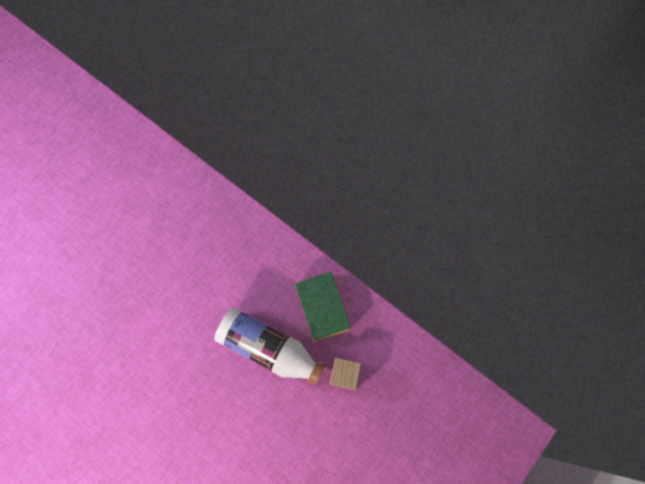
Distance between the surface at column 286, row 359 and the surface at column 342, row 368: 82 millimeters
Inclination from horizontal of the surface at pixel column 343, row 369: 0°
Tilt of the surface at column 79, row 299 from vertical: 90°
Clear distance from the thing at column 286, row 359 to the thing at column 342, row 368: 12 millimeters
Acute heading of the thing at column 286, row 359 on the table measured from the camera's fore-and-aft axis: 60°
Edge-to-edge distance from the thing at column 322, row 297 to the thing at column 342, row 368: 33 millimeters
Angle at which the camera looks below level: 75°
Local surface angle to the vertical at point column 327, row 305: 90°
